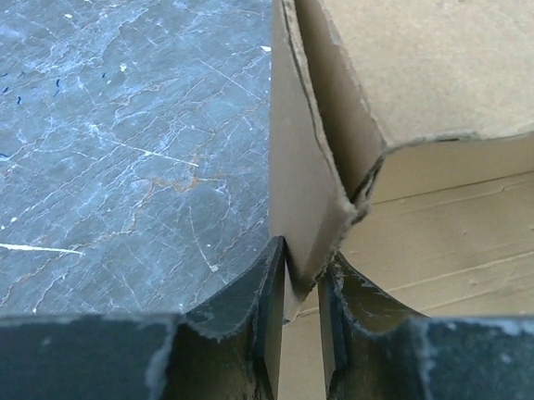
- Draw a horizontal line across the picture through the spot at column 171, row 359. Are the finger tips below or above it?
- above
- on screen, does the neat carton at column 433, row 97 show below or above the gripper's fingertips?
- above
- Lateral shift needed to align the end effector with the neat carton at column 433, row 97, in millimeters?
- 23 millimeters to the right
